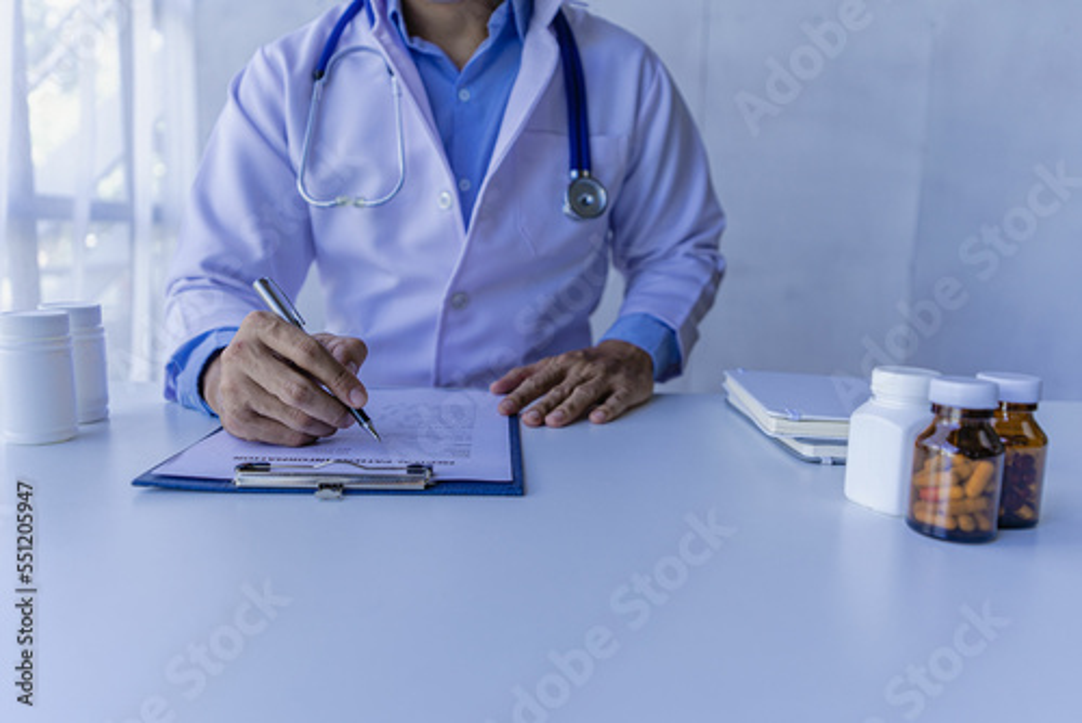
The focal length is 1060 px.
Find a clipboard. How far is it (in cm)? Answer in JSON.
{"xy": [345, 477], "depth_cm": 60.1}
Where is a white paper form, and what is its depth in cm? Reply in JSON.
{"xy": [401, 429], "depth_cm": 70.4}
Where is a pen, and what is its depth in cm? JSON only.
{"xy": [299, 323], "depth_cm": 69.1}
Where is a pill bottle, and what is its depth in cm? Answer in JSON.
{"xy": [957, 464], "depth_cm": 53.0}
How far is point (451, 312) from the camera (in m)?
0.961
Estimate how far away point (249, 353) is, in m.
0.687
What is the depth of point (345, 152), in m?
0.950
